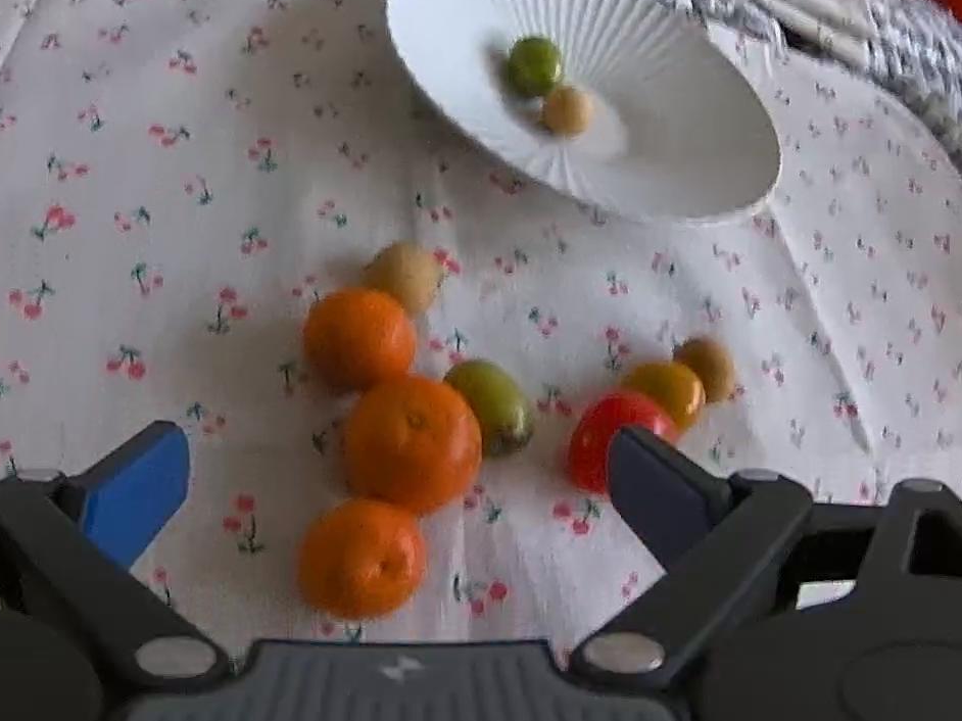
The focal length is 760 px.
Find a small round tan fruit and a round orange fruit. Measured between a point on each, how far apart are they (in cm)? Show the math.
Small round tan fruit: at (405, 271), depth ≈ 27.3 cm
Round orange fruit: at (411, 441), depth ≈ 21.6 cm
Offset across the image ≈ 4.8 cm
Depth offset = 27.3 - 21.6 = 5.7 cm
Straight-line distance = sqrt(offset across the image^2 + depth offset^2) = sqrt(4.8^2 + 5.7^2) = 7.5 cm
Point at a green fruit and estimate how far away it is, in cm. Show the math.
Pixel: (501, 409)
Opposite edges: (468, 360), (518, 447)
Span in pixels = sqrt((518 - 468)^2 + (447 - 360)^2) = 100 px
Actual span ≈ 3.4 cm
Depth = focal length * actual span / span in pixels = 760 * 3.4 / 100 = 25.8 cm
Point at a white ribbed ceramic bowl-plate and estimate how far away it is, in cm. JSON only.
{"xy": [677, 141], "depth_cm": 38.5}
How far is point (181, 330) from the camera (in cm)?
25.8
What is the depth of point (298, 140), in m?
0.328
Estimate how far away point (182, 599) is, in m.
0.199
